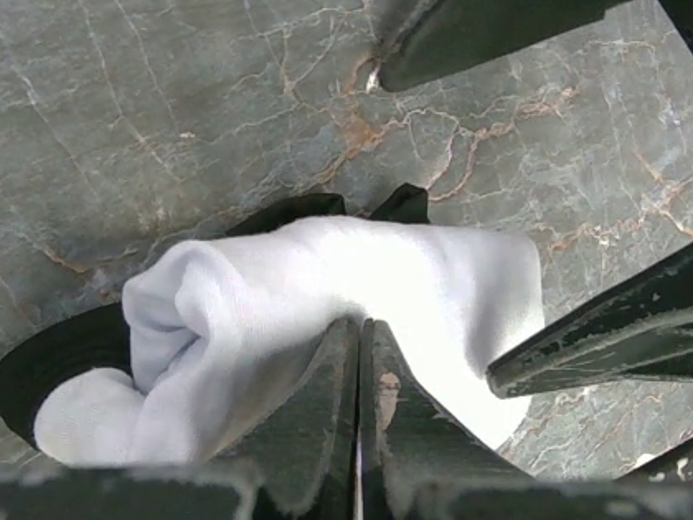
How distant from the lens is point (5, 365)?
15.0 cm

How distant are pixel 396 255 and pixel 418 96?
72mm

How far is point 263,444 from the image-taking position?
85 mm

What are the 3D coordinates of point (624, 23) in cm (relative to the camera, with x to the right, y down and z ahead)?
(10.1, -8.6, 25.4)

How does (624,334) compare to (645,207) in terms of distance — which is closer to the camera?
(624,334)

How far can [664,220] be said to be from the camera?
27.0 centimetres

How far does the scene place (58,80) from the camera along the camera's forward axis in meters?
0.155

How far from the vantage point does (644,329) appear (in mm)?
127

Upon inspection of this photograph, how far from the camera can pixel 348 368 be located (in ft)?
0.377

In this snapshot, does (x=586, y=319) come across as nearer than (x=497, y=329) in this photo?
Yes

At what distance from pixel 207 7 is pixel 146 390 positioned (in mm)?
94

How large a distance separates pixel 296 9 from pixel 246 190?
0.162ft

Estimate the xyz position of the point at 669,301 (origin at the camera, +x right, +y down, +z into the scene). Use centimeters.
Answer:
(5.6, 0.7, 12.1)

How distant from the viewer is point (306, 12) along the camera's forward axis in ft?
0.609

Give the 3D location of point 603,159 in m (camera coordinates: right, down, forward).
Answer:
(0.091, -0.036, 0.250)

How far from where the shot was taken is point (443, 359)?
0.510 ft

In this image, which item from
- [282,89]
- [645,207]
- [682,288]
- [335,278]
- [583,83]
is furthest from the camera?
[645,207]

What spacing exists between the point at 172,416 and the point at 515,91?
15.8cm

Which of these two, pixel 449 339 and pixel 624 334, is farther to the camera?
pixel 449 339

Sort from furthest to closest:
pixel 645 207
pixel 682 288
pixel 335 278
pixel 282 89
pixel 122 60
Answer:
pixel 645 207, pixel 282 89, pixel 122 60, pixel 335 278, pixel 682 288

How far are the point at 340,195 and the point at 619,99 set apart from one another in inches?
4.89

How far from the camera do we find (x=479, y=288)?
16.3 cm

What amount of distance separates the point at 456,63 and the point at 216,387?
119 millimetres
